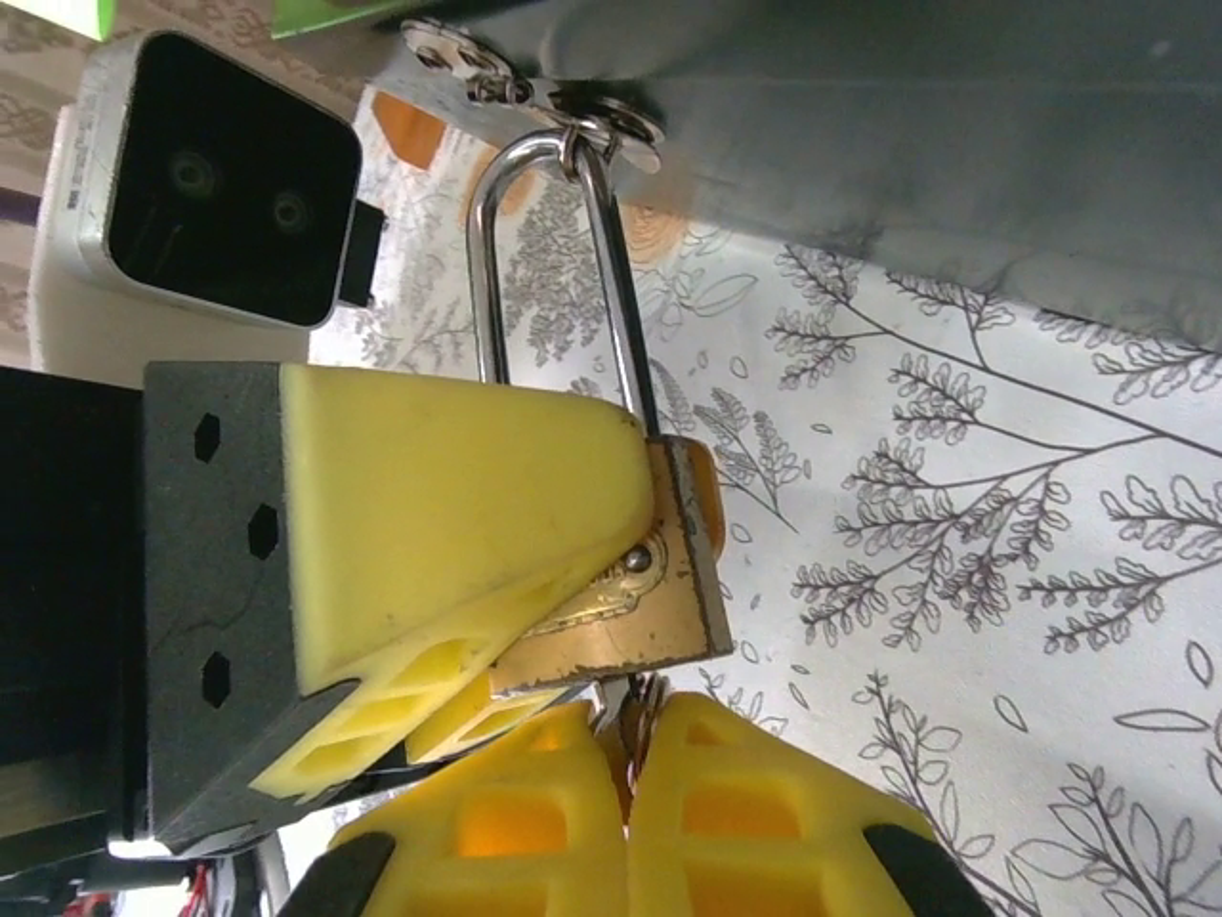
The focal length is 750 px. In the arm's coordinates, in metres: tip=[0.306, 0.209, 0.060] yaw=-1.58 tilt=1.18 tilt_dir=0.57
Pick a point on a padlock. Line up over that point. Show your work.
Padlock: at (652, 616)
Going straight down, the gripper lands at: (626, 742)
Gap right in the picture ~ 0.018 m
Gap up in the picture ~ 0.011 m
Picture right, in the arm's axes = (cos(yaw), sin(yaw)) = (cos(-1.58), sin(-1.58)) = (-0.009, -1.000)
Picture up, in the arm's axes = (-sin(yaw), cos(yaw)) = (1.000, -0.009)
Move = gap right * picture right + gap up * picture up = 0.018 * (-0.009, -1.000) + 0.011 * (1.000, -0.009) = (0.011, -0.018) m
New position = tip + move = (0.306, 0.209) + (0.011, -0.018) = (0.317, 0.191) m
Length of the move = sqrt(0.011**2 + (-0.018)**2) = 0.021 m
Lined up already (within 0.02 m)? 0.021 >= 0.02, so no
